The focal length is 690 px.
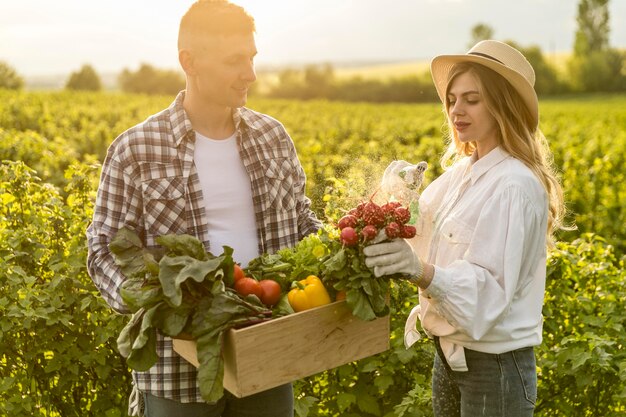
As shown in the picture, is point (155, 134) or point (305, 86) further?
point (305, 86)

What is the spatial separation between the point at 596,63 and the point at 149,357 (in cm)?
8550

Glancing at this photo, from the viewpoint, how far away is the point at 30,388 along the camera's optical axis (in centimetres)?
345

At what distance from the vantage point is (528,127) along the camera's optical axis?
247 cm

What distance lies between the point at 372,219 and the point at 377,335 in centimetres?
43

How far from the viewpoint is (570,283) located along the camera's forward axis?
3.84 meters

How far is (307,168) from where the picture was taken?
23.7 feet

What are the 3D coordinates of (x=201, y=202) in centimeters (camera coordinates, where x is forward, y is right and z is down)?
(251, -41, -2)

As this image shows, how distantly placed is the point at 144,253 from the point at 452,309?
101 centimetres

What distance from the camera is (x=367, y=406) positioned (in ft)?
11.3

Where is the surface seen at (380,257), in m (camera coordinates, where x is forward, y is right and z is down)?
(2.08, 0.20, 0.15)

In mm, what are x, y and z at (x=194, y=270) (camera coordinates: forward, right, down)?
(1981, -342, 179)

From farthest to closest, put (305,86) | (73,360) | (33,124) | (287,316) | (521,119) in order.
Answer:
(305,86)
(33,124)
(73,360)
(521,119)
(287,316)

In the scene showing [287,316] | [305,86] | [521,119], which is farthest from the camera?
[305,86]

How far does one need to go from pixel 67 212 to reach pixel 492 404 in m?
2.42

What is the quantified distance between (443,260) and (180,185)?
98cm

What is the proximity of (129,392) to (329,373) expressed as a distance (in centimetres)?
105

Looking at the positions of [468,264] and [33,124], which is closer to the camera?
[468,264]

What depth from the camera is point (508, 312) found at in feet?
7.68

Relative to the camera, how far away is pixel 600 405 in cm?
359

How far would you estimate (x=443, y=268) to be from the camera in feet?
7.48

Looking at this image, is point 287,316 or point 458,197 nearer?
point 287,316

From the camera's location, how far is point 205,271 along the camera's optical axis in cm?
199
